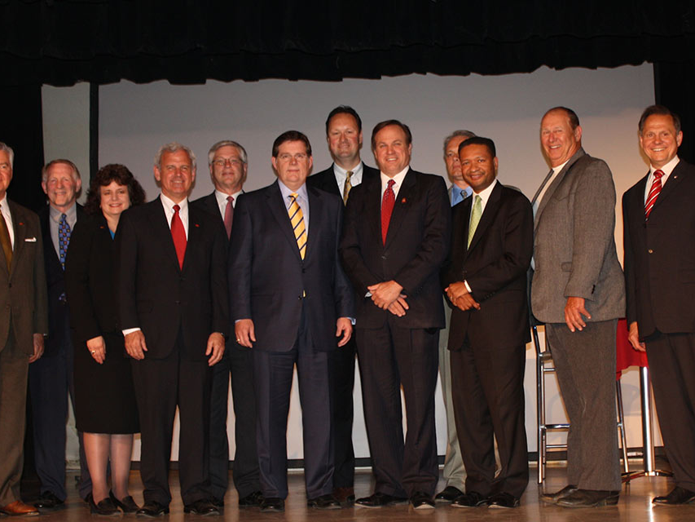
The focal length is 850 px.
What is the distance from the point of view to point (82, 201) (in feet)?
21.9

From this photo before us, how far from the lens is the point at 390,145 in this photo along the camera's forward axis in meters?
4.18

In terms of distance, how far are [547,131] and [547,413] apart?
8.91 feet

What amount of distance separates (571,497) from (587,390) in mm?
499

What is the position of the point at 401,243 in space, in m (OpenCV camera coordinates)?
(0.26, -0.08, 4.10)

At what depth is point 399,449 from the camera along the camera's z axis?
162 inches

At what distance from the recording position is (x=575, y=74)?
6.41 metres

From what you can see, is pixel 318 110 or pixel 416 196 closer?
pixel 416 196

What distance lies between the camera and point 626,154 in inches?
250

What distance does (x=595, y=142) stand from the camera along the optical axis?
6.36m

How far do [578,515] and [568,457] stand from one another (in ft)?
1.26

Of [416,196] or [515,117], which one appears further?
[515,117]

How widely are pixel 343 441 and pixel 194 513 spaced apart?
807 millimetres

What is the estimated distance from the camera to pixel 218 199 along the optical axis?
4707 mm

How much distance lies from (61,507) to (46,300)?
107 centimetres

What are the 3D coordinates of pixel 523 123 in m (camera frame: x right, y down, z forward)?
(1.31, -1.02, 6.37)

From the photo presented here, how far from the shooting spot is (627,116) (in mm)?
6370

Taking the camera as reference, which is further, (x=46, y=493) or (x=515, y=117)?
(x=515, y=117)

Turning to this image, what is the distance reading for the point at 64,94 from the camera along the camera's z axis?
6.52 meters

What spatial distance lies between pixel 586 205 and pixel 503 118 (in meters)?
2.54

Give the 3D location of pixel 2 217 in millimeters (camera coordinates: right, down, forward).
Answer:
(-1766, -223, 4348)
